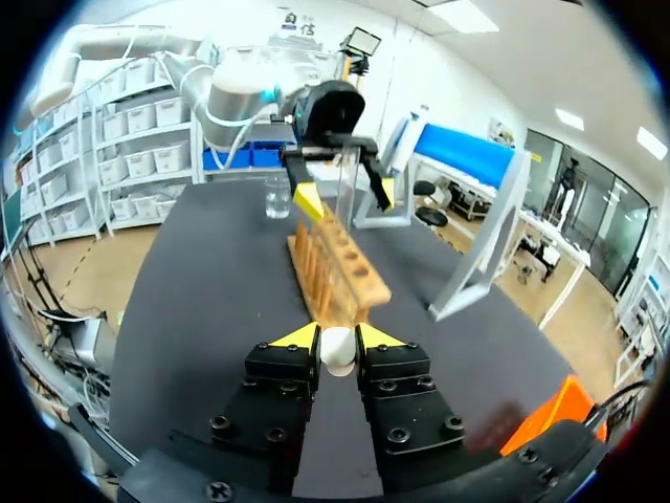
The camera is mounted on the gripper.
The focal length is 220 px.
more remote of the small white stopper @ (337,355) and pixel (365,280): Pixel (365,280)
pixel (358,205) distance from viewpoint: 64.0 cm
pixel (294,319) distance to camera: 28.1 cm
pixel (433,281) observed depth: 38.9 cm
